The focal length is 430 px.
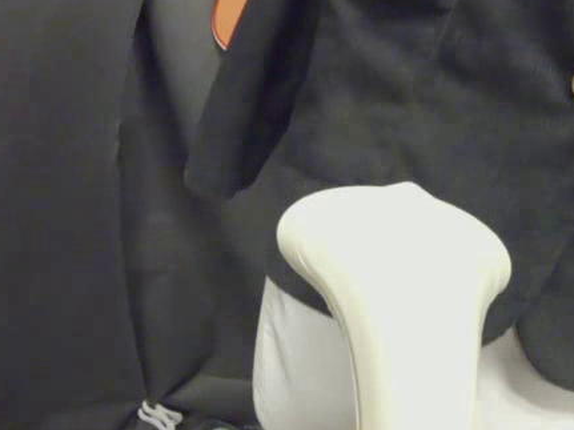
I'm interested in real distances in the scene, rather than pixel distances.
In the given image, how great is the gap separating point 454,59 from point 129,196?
2.938 ft

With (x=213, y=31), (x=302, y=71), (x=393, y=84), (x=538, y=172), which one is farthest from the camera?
(x=213, y=31)

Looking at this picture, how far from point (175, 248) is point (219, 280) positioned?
14.4 cm

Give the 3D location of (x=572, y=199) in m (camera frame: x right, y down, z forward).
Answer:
(0.149, -0.014, 0.192)

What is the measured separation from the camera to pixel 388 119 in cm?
24.1

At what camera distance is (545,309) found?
0.689ft

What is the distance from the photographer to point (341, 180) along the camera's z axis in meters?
0.258

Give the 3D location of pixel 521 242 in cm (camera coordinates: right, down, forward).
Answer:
(12.4, 1.5, 20.5)

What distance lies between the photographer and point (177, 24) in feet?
2.511

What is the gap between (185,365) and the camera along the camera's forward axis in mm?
1177

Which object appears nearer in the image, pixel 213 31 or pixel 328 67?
pixel 328 67

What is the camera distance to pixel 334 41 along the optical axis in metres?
0.247

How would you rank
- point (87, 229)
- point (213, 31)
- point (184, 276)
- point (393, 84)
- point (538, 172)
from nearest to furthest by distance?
point (538, 172) → point (393, 84) → point (213, 31) → point (87, 229) → point (184, 276)

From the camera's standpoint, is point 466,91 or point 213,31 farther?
point 213,31

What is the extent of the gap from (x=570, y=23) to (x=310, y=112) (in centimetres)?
16.9

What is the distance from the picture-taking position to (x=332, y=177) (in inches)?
10.30

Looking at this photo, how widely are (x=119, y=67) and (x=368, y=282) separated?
0.863 metres

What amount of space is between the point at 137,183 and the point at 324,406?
0.811m

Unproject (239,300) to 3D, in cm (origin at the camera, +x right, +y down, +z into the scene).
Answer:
(-13.0, 24.2, 108.2)

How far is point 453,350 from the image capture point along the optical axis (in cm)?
11.0

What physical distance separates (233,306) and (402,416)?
102.8cm

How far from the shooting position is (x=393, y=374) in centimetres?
10.8

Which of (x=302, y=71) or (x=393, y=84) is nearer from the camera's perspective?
(x=393, y=84)
